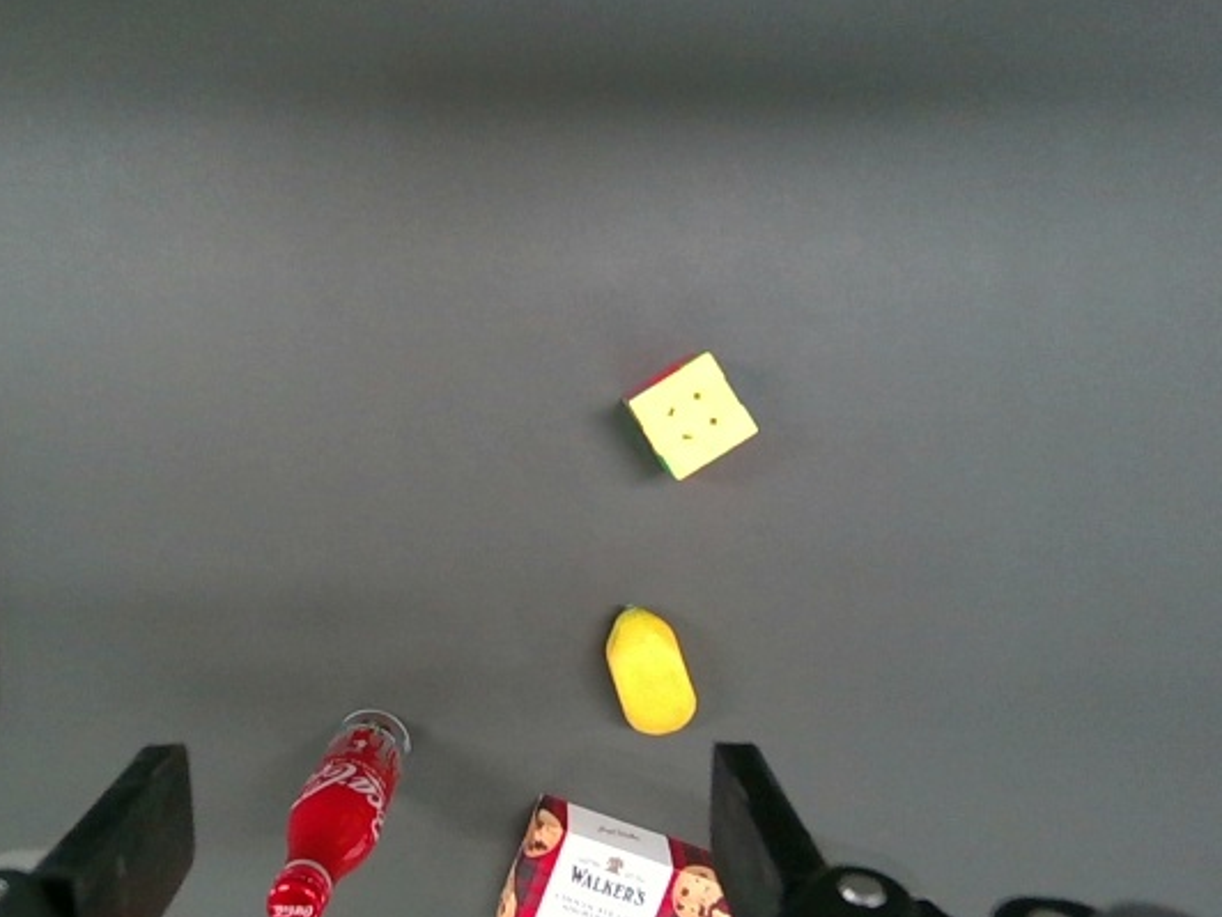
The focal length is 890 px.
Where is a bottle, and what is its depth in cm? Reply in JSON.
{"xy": [336, 817], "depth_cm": 48.8}
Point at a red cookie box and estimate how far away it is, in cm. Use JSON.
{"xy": [612, 892], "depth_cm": 57.7}
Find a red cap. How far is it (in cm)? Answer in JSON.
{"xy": [299, 890], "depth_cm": 43.8}
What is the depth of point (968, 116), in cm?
55.2
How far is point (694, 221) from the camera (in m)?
0.565
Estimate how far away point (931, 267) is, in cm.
56.3
